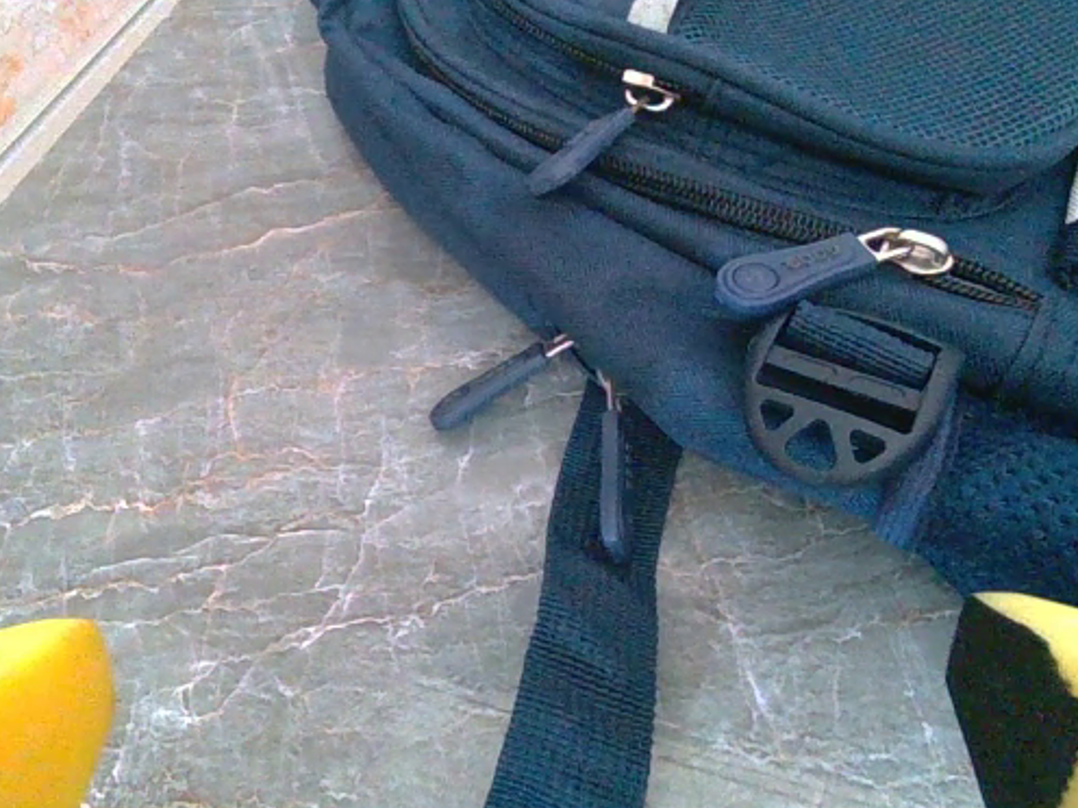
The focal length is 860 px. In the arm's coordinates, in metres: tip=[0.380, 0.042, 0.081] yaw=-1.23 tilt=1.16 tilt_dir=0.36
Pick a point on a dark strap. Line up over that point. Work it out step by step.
Dark strap: at (583, 672)
Spot straight below the gripper: (555, 789)
Error right in the image ≈ 0.006 m
Error up in the image ≈ 0.019 m
Image right, in the arm's axes = (cos(yaw), sin(yaw)) = (cos(-1.23), sin(-1.23)) = (0.334, -0.942)
Image up, in the arm's axes = (-sin(yaw), cos(yaw)) = (0.942, 0.334)
Move = error right × image right + error up × image up = 0.006 × (0.334, -0.942) + 0.019 × (0.942, 0.334) = (0.020, 0.001) m
New position = tip + move = (0.380, 0.042) + (0.020, 0.001) = (0.400, 0.043) m
Distance to move = √(0.020² + 0.001²) = 0.02002 m
Lined up before moving (within 0.02 m)? 0.02002 ≥ 0.02, so no
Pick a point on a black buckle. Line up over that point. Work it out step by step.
Black buckle: at (850, 402)
Spot straight below the gripper: (555, 789)
Error right in the image ≈ 0.054 m
Error up in the image ≈ 0.051 m
Image right, in the arm's axes = (cos(yaw), sin(yaw)) = (cos(-1.23), sin(-1.23)) = (0.334, -0.942)
Image up, in the arm's axes = (-sin(yaw), cos(yaw)) = (0.942, 0.334)
Move = error right × image right + error up × image up = 0.054 × (0.334, -0.942) + 0.051 × (0.942, 0.334) = (0.066, -0.034) m
New position = tip + move = (0.380, 0.042) + (0.066, -0.034) = (0.446, 0.008) m
Distance to move = √(0.066² + (-0.034)²) = 0.074 m
Lined up before moving (within 0.02 m)? 0.074 ≥ 0.02, so no
